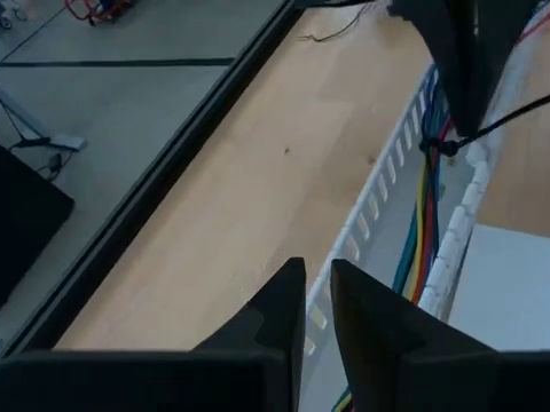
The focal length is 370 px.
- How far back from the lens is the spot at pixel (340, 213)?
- 24.6 cm or so.
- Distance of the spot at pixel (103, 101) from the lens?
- Looks like 250.3 cm.
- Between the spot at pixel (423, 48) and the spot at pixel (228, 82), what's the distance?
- 18.2 cm
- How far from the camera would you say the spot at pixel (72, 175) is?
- Somewhere near 208.9 cm.
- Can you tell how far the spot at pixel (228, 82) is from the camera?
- 36.9 cm from the camera.
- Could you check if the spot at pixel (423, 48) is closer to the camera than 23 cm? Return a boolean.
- false
